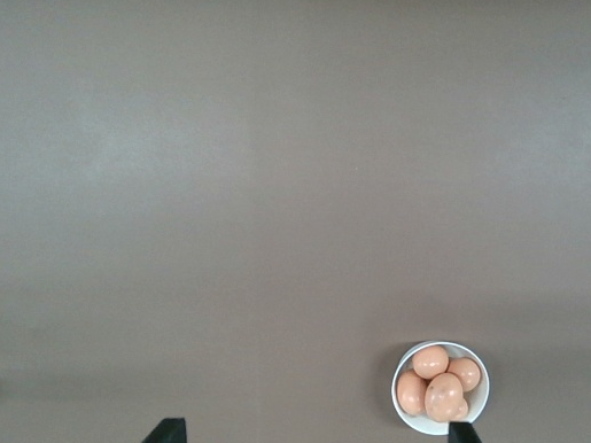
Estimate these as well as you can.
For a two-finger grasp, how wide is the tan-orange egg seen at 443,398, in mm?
43 mm
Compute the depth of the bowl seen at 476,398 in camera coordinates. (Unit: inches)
21.7 in
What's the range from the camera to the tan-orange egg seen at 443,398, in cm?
51.0 cm
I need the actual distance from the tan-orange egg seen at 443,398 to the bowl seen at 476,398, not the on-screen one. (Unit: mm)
66 mm
